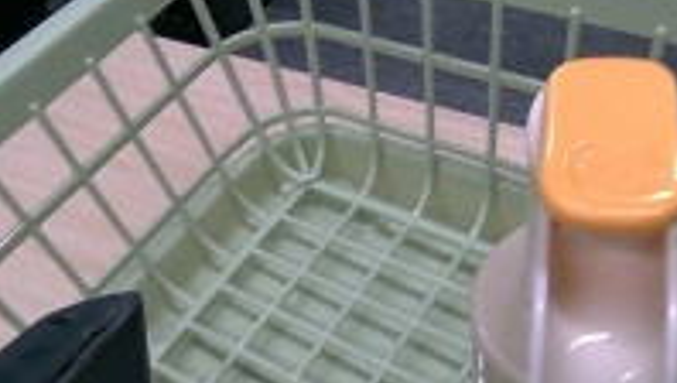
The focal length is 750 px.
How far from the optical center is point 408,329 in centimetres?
30.2

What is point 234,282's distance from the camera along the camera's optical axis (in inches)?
13.35

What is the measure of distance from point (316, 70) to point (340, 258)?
85mm

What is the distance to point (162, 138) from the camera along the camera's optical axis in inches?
18.28

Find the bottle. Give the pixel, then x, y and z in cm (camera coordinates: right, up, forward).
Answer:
[600, 347], at (4.6, -2.7, 12.5)

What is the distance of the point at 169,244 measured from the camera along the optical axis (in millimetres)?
335

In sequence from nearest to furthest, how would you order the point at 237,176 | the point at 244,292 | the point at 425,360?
the point at 425,360 < the point at 244,292 < the point at 237,176

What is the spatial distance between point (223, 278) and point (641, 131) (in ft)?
0.779

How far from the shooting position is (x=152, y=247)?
333 mm

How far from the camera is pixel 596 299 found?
126 mm

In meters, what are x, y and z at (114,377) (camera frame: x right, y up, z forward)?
(-0.025, -0.021, 0.085)

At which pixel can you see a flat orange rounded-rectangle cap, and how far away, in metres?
(613, 138), 0.127 metres

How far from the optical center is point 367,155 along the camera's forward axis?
35.9 centimetres

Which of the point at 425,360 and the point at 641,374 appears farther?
the point at 425,360

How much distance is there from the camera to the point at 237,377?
30.7cm

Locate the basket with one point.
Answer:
(182, 56)

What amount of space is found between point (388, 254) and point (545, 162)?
0.677ft

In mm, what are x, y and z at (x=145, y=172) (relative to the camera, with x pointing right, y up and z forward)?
(-111, 10, 446)

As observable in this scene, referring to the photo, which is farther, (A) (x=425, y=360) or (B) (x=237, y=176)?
(B) (x=237, y=176)

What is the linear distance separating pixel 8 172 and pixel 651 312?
1.413 feet
